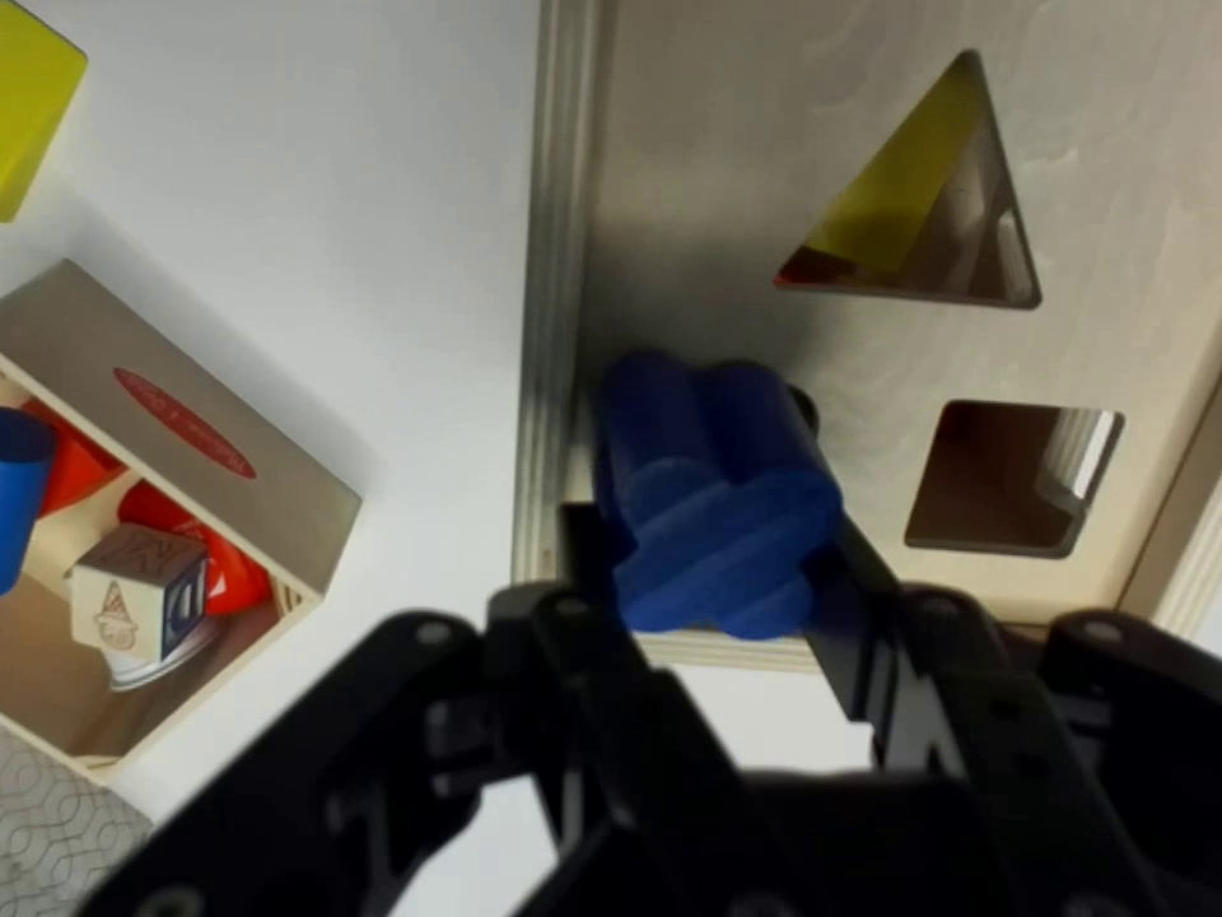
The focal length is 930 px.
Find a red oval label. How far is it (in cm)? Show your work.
Pixel: (182, 424)
Opposite edges: (113, 370), (256, 477)
Apparent size = √((256 - 113)² + (477 - 370)²) = 179 px
True size ≈ 5.6 cm
Distance = focal length × true size / apparent size = 930 × 5.6 / 179 = 29.1 cm
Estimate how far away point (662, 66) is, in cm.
15.0
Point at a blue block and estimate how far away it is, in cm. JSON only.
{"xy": [716, 510], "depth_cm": 14.3}
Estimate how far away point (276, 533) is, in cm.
30.3
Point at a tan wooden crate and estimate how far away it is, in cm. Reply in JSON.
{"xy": [285, 503], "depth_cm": 31.6}
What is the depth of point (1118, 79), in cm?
14.9
